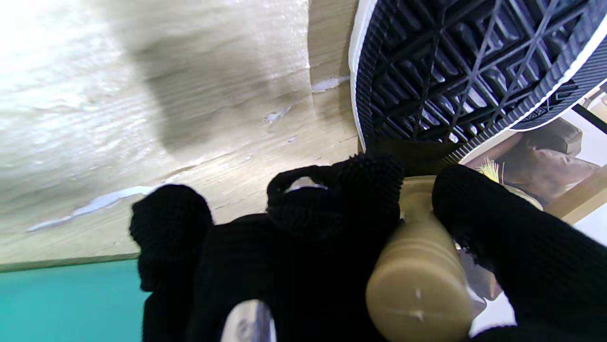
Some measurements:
### For this image, determine the depth of the spot at column 109, row 227. [inches]
About 5.3 inches

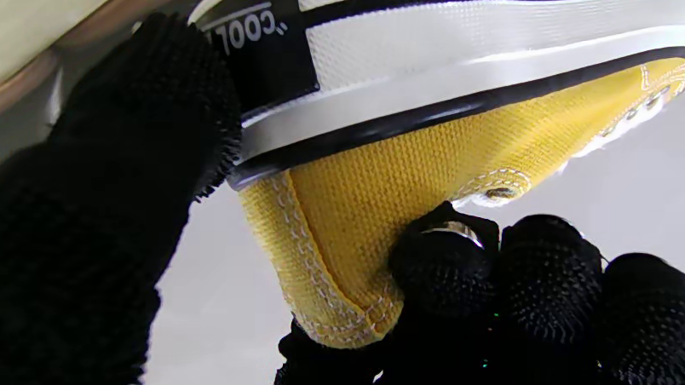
### For this image, determine the depth of the spot at column 549, row 238. [inches]
About 3.6 inches

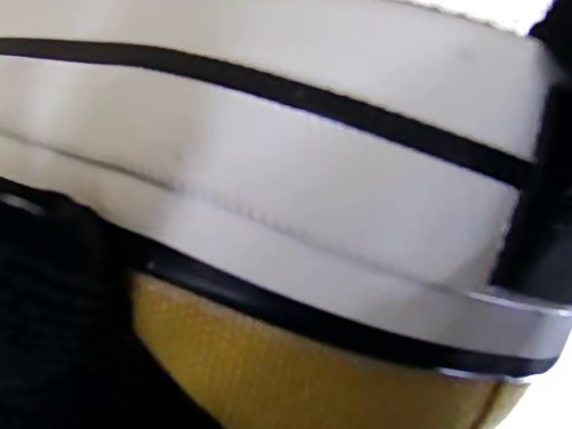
### For this image, determine the depth of the spot at column 262, row 288. [inches]
About 2.6 inches

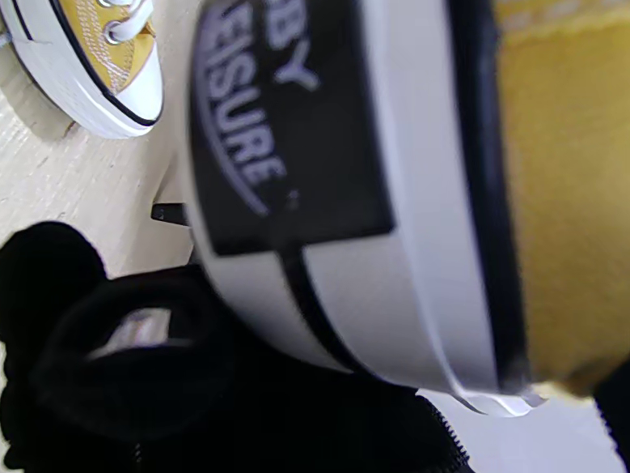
### For this image, determine the depth of the spot at column 103, row 397. [inches]
About 3.1 inches

